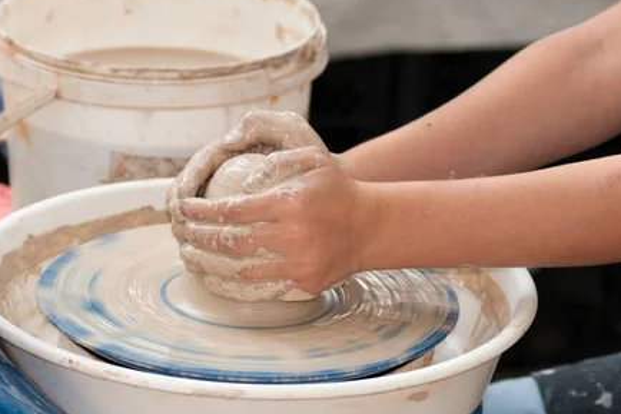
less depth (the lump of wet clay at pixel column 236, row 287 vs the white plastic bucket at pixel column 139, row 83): the lump of wet clay
